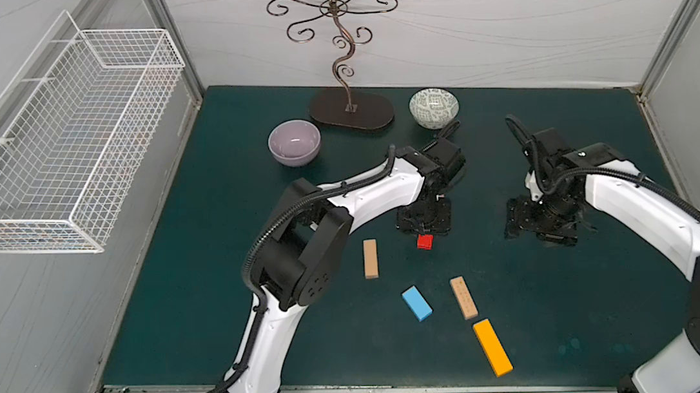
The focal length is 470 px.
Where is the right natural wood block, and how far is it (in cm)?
(468, 310), 86.4 cm
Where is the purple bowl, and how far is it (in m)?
(294, 142), 1.091 m
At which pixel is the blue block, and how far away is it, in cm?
(418, 305), 87.2 cm
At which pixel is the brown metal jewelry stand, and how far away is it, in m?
(369, 111), 1.179 m
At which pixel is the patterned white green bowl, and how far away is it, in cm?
(432, 108), 118.9 cm
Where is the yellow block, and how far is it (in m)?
(500, 364), 0.808 m
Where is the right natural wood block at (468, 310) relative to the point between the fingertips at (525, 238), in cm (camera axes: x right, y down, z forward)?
-10.8, 12.9, -1.5
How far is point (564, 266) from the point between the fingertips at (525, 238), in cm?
11.0
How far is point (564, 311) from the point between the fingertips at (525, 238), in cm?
15.6
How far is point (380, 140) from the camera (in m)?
1.14
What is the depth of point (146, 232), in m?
1.03
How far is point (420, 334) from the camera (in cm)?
85.1
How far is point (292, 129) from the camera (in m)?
1.08
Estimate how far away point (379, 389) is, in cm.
81.2
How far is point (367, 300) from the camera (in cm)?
89.3
